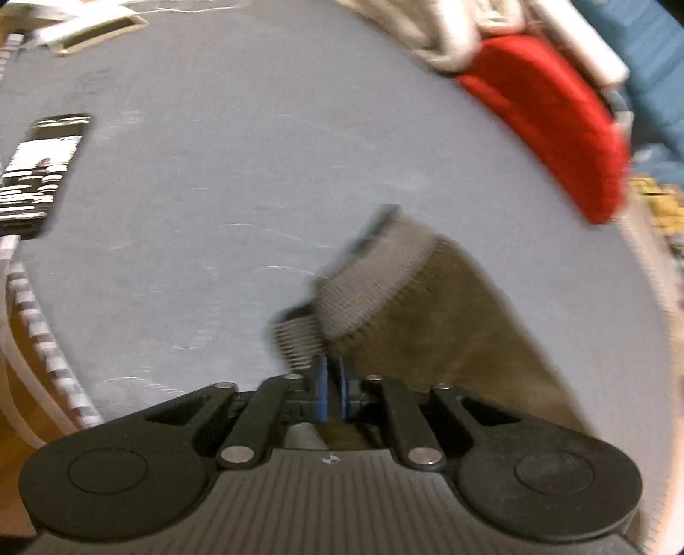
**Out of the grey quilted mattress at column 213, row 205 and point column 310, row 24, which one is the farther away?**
Point column 310, row 24

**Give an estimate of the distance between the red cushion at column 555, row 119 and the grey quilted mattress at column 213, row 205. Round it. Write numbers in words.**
Seventy-nine centimetres

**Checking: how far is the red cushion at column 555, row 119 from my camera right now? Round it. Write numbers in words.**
Fifty-six centimetres

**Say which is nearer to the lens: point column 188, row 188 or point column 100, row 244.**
Point column 100, row 244

